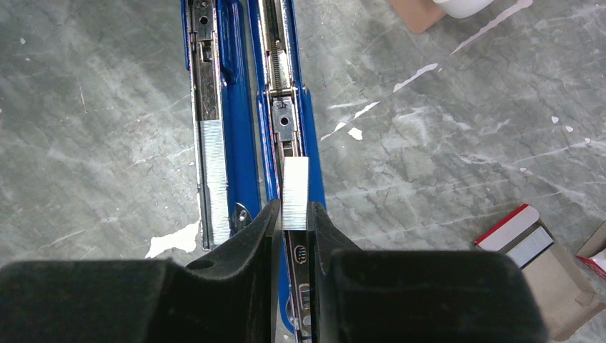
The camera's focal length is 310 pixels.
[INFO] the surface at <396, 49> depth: 7.3 inches
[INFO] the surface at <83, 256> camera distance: 7.6 inches
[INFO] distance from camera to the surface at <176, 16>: 7.2 inches
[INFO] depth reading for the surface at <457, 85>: 7.3 inches
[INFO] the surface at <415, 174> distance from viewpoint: 7.5 inches
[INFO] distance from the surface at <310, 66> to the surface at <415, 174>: 3.6 inches
